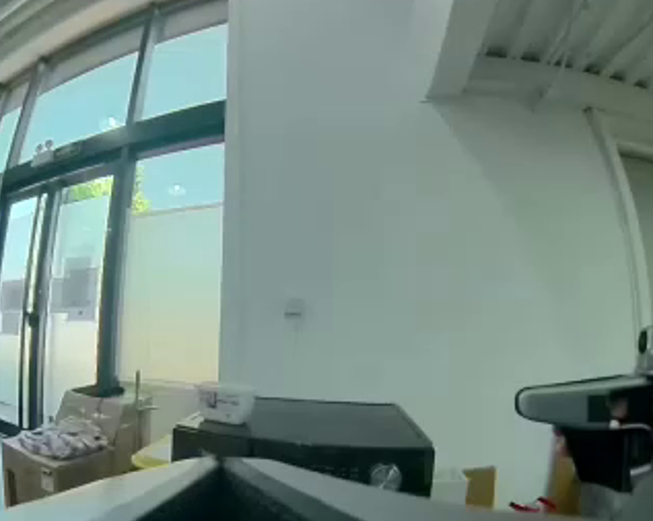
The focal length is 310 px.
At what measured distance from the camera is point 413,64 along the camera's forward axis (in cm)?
183.0

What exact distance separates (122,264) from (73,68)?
2.699m

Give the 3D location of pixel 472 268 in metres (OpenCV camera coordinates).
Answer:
(0.708, 0.028, 1.554)

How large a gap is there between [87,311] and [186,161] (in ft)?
4.509

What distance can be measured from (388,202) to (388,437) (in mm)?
1193

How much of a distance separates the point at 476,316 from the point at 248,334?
3.613 feet

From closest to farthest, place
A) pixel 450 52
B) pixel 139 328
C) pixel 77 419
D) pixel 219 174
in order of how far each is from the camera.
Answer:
pixel 77 419 < pixel 450 52 < pixel 139 328 < pixel 219 174

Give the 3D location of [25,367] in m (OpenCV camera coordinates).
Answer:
(-2.414, 0.855, 1.646)

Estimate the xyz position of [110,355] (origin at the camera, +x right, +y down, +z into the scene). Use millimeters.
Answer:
(-1441, 640, 1690)

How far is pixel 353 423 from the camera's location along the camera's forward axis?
2.509 feet

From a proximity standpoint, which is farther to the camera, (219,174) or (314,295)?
(219,174)

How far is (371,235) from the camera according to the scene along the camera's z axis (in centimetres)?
159.0

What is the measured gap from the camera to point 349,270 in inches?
61.00

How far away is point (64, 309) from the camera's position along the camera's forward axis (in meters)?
1.815

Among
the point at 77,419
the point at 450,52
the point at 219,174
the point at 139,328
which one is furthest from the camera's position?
the point at 219,174

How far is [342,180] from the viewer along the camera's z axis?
165.9cm

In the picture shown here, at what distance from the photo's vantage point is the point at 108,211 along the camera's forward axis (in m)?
1.997

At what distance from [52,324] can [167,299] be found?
3.799 feet

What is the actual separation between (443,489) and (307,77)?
90.25 inches

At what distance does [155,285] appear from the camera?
184.4cm

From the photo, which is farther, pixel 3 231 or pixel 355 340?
pixel 3 231

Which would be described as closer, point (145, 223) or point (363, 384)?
point (363, 384)

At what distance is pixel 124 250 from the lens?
1.908 m
